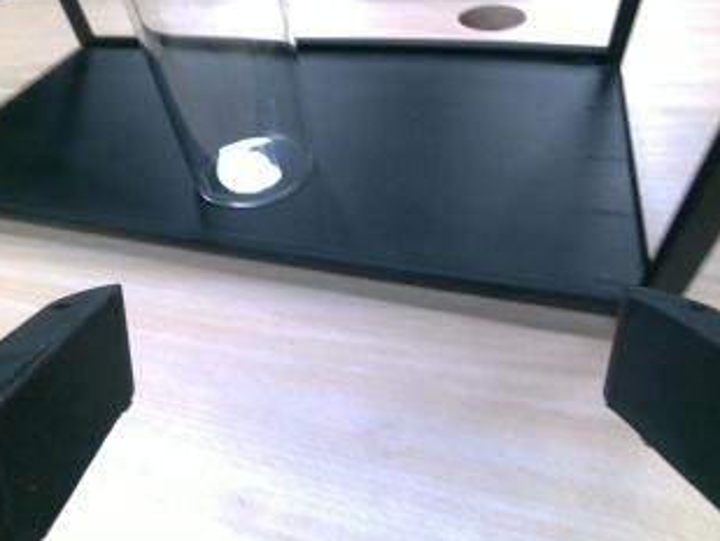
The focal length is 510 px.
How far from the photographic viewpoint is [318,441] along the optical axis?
17.0 centimetres

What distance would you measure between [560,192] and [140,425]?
199 millimetres

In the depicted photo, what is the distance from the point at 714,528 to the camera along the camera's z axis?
0.150m

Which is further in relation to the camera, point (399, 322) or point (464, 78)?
point (464, 78)

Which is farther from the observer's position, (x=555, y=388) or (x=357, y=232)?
(x=357, y=232)

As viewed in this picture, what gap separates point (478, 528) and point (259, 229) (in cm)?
14.7

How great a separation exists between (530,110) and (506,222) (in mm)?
92

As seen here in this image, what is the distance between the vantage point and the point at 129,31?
446mm

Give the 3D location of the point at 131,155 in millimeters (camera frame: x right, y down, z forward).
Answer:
(-131, -66, 279)

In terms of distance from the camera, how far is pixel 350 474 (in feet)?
0.534

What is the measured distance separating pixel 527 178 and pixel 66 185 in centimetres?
23.9

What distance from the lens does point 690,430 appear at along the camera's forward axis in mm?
78

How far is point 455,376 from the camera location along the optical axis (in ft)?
0.604

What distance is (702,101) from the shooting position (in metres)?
0.293

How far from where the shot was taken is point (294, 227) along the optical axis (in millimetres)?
229

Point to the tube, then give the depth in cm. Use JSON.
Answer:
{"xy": [229, 96], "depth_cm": 20.1}

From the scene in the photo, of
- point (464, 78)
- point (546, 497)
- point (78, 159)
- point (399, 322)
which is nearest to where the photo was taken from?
point (546, 497)

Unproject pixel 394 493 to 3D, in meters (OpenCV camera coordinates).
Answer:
(0.011, 0.069, 0.158)
